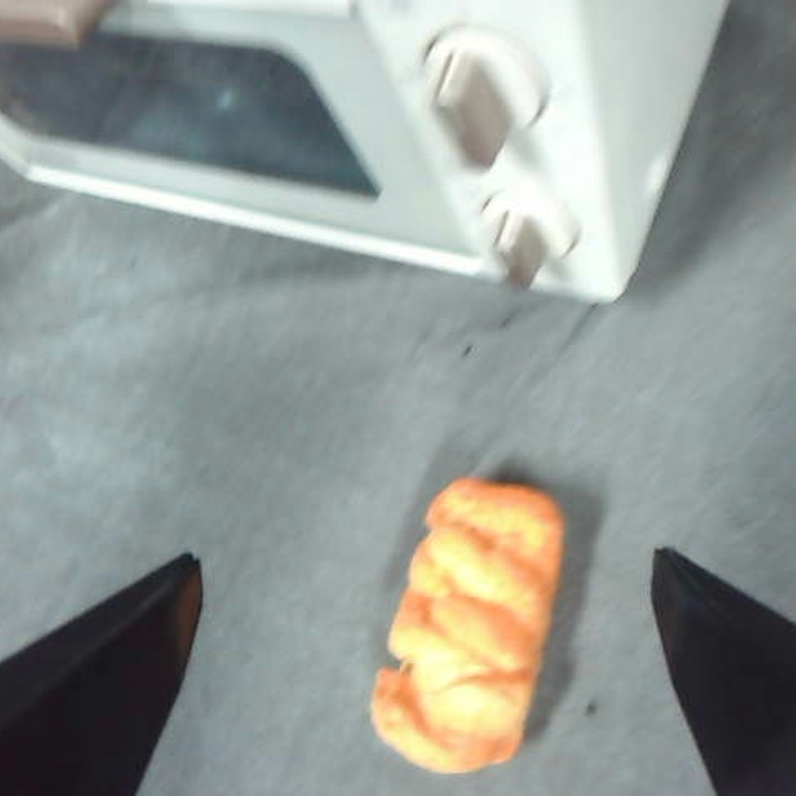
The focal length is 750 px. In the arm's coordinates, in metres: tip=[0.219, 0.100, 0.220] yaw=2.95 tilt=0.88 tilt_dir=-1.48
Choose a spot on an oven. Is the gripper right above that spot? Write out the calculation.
Oven: pixel (491, 140)
Spot straight below the gripper: (590, 690)
Gap right in the image ≈ 0.004 m
Gap up in the image ≈ 0.135 m
Image right, in the arm's axes = (cos(yaw), sin(yaw)) = (cos(2.95), sin(2.95)) = (-0.982, 0.190)
Image up, in the arm's axes = (-sin(yaw), cos(yaw)) = (-0.190, -0.982)
Move = gap right * image right + gap up * image up = 0.004 * (-0.982, 0.190) + 0.135 * (-0.190, -0.982) = (-0.030, -0.132) m
Target = tip + move = (0.219, 0.100) + (-0.030, -0.132) = (0.189, -0.032) m
Length of the move = sqrt((-0.030)^2 + (-0.132)^2) = 0.135 m
Lined up (within 0.02 m)? 0.135 >= 0.02, so no
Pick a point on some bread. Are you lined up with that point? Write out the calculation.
Bread: pixel (470, 629)
Spot straight below the gripper: (590, 690)
Gap right in the image ≈ -0.036 m
Gap up in the image ≈ 0.017 m
Image right, in the arm's axes = (cos(yaw), sin(yaw)) = (cos(2.95), sin(2.95)) = (-0.982, 0.190)
Image up, in the arm's axes = (-sin(yaw), cos(yaw)) = (-0.190, -0.982)
Move = gap right * image right + gap up * image up = -0.036 * (-0.982, 0.190) + 0.017 * (-0.190, -0.982) = (0.032, -0.024) m
Target = tip + move = (0.219, 0.100) + (0.032, -0.024) = (0.251, 0.076) m
Length of the move = sqrt(0.032^2 + (-0.024)^2) = 0.040 m
Lined up (within 0.02 m)? 0.040 >= 0.02, so no
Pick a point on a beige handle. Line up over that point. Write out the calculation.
Beige handle: pixel (38, 25)
Spot straight below the gripper: (590, 690)
Gap right in the image ≈ -0.122 m
Gap up in the image ≈ 0.174 m
Image right, in the arm's axes = (cos(yaw), sin(yaw)) = (cos(2.95), sin(2.95)) = (-0.982, 0.190)
Image up, in the arm's axes = (-sin(yaw), cos(yaw)) = (-0.190, -0.982)
Move = gap right * image right + gap up * image up = -0.122 * (-0.982, 0.190) + 0.174 * (-0.190, -0.982) = (0.087, -0.194) m
Target = tip + move = (0.219, 0.100) + (0.087, -0.194) = (0.306, -0.094) m
Length of the move = sqrt(0.087^2 + (-0.194)^2) = 0.213 m
Lined up before the move (within 0.02 m)? 0.213 >= 0.02, so no
